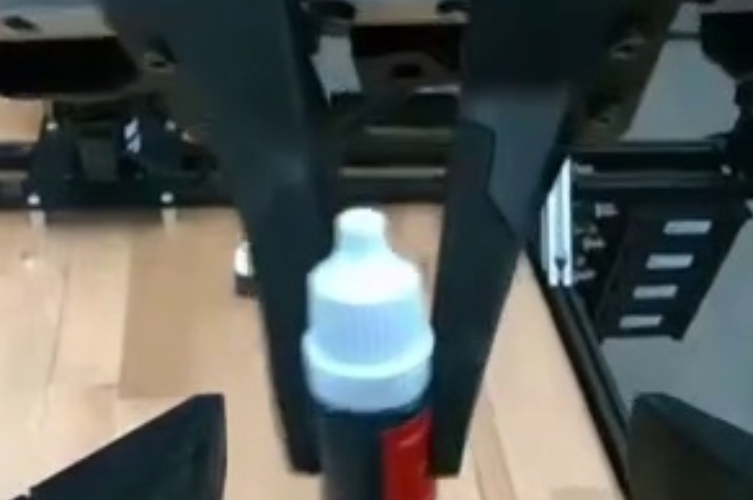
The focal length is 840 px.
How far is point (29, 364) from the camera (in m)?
0.60
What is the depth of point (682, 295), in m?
0.86
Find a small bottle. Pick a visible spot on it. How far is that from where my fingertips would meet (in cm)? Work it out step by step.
Where the fingertips would meet: at (435, 438), depth ≈ 11.0 cm
Small bottle: at (370, 338), depth ≈ 11.2 cm
Ahead = object depth − fingertip depth = 11.2 − 11.0 = 0.2 cm
Right of the fingertips ≈ -0.8 cm
Down from the fingertips ≈ -1.3 cm
Distance = √(ahead² + right² + down²) = √(0.2² + (-0.8)² + (-1.3)²) = 1.5 cm
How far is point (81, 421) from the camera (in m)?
0.56
